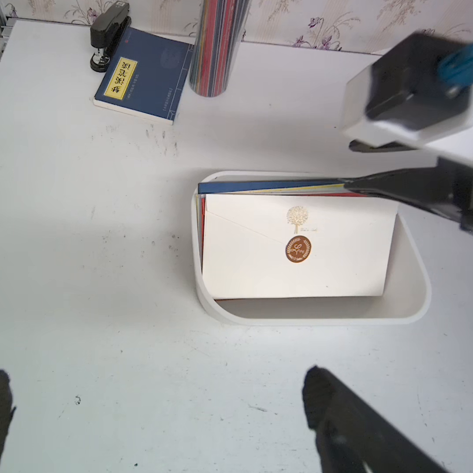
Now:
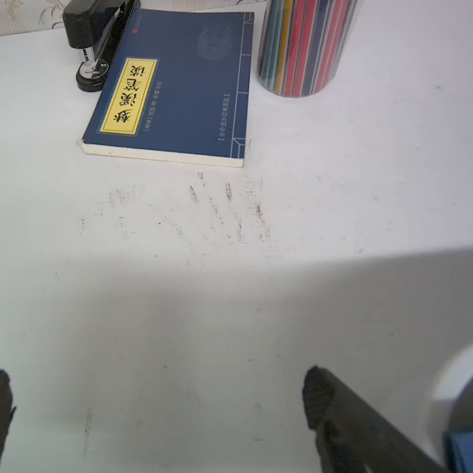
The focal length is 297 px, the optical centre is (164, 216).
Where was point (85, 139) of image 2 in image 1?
[95, 97]
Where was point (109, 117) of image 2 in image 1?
[109, 88]
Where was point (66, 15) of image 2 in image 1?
[93, 30]
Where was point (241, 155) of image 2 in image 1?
[172, 119]
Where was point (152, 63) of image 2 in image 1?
[134, 63]
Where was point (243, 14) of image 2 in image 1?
[188, 45]
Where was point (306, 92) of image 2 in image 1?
[210, 94]
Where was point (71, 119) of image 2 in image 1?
[86, 86]
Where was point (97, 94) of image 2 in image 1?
[102, 74]
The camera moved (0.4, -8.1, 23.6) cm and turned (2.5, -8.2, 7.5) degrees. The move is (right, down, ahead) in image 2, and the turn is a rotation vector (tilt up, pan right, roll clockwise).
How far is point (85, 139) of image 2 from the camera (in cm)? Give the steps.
Same point in image 1: (95, 97)
Lens distortion: small, but non-square pixels can throw off triangulation
Depth by eye ≈ 24.1 cm
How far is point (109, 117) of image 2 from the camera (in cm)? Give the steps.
Same point in image 1: (109, 88)
Lens distortion: small, but non-square pixels can throw off triangulation
Depth by eye ≈ 25.1 cm
